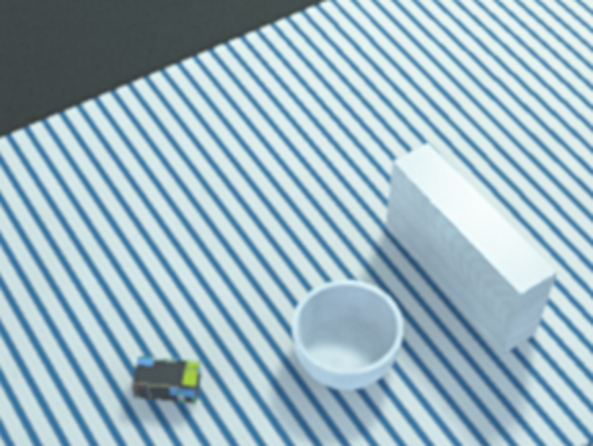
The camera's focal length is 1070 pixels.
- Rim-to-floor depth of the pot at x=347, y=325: 46 mm
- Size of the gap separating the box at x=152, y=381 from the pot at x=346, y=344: 90 mm
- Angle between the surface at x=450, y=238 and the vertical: 1°
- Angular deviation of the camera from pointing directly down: 38°
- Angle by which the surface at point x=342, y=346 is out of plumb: 90°
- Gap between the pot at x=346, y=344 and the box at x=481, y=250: 73 mm
